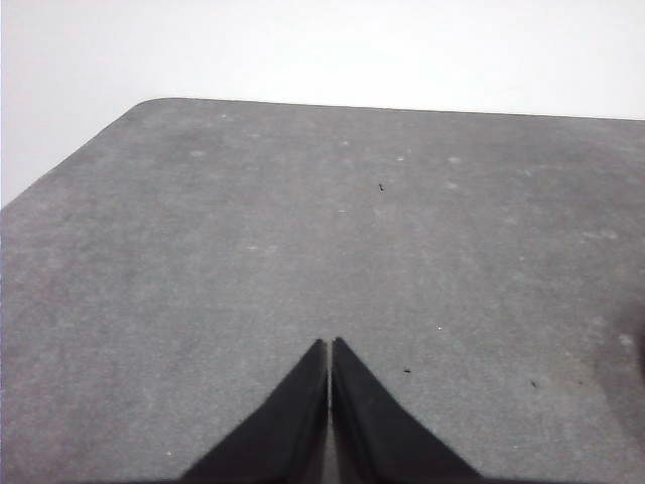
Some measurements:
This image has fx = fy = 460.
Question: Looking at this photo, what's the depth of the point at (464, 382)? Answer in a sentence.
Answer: Looking through the camera, the point at (464, 382) is about 26.6 centimetres away.

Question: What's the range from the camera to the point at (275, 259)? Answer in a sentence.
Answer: The distance between the lens and the point at (275, 259) is 36.5 centimetres.

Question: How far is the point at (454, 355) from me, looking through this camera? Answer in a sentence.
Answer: Measured from the camera, the point at (454, 355) is 28.4 centimetres away.

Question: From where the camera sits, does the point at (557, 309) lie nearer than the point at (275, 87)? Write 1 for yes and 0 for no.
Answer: 1

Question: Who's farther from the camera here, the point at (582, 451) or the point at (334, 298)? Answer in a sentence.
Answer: Between the point at (582, 451) and the point at (334, 298), the greater distance from the camera belongs to the point at (334, 298).

